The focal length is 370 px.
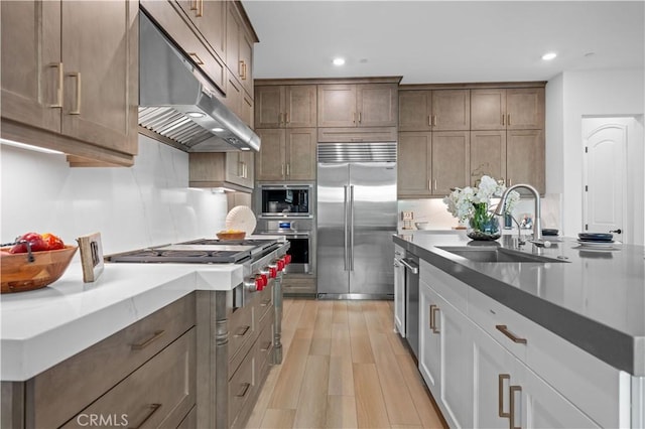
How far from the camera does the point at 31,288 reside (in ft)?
3.17

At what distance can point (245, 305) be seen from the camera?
1.74 meters

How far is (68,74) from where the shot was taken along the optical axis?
3.55 feet

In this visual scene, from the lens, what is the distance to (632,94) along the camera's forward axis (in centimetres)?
445

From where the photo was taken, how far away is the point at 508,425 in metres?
1.06

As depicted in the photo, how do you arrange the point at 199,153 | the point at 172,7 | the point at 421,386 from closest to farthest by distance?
the point at 172,7, the point at 421,386, the point at 199,153

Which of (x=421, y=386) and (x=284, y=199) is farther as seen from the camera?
(x=284, y=199)

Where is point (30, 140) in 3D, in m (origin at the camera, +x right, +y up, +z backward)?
(-0.78, 0.20, -0.98)

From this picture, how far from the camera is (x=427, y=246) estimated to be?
2.17 metres

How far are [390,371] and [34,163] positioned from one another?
230 cm

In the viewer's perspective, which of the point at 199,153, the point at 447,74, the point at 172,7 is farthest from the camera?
the point at 447,74

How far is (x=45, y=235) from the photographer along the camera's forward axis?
103 centimetres

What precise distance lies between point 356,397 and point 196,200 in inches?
71.3

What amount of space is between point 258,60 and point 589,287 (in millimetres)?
4046

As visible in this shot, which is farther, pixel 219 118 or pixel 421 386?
pixel 421 386

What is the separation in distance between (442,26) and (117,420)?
3.74 meters

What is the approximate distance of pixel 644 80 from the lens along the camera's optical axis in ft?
14.5

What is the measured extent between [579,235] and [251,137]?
6.98 ft

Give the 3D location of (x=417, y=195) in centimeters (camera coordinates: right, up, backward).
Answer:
(128, 25, -495)

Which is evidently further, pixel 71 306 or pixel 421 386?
pixel 421 386

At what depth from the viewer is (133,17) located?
1.45m

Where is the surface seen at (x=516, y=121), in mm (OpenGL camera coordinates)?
(2570, 1235, -4871)

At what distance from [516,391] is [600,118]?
16.9 feet
